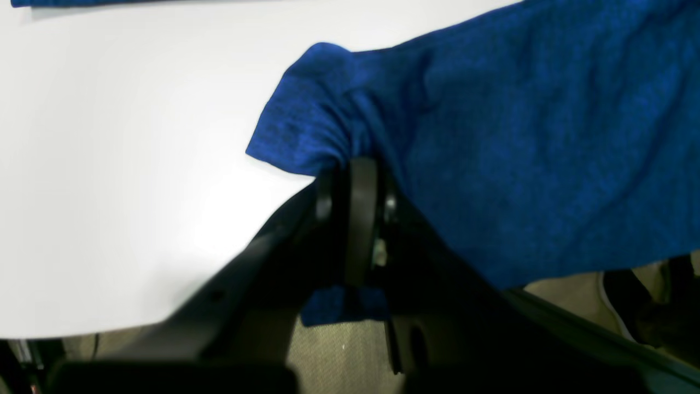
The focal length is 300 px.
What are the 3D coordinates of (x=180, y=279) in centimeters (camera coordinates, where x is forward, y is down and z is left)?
(12.3, 3.3, 7.3)

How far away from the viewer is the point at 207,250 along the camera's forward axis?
0.12m

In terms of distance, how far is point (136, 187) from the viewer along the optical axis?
0.12 meters

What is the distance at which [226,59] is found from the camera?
0.12 m

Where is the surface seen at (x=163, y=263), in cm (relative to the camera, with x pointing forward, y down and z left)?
(12.1, 2.6, 7.9)

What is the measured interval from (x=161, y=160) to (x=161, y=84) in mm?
29

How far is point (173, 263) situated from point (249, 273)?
7.5cm

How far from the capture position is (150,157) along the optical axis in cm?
11.8

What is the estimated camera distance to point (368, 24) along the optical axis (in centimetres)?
12.1

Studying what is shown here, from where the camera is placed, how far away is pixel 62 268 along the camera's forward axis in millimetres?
119

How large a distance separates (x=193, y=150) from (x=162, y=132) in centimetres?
1.4

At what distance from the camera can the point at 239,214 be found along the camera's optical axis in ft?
0.40

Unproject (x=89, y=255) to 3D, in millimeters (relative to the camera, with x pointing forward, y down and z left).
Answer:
(119, 22, 108)

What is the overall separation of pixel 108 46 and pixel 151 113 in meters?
0.03

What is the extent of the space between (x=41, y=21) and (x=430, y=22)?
151mm

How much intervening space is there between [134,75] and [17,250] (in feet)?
0.28

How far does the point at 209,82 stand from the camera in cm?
11.7

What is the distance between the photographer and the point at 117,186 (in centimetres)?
11.7
